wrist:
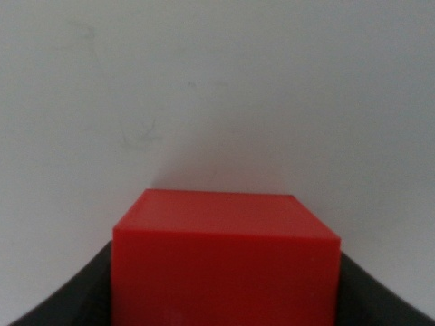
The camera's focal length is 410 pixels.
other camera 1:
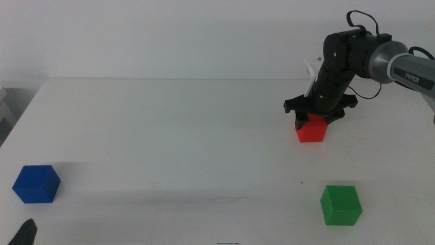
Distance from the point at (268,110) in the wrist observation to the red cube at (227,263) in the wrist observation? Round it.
Approximately 7 cm

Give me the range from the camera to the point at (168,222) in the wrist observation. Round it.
Approximately 10 cm

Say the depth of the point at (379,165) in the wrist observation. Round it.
Approximately 15 cm

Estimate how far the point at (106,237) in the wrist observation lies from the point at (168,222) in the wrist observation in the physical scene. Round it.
Approximately 5 cm

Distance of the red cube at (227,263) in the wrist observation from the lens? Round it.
Approximately 9 cm

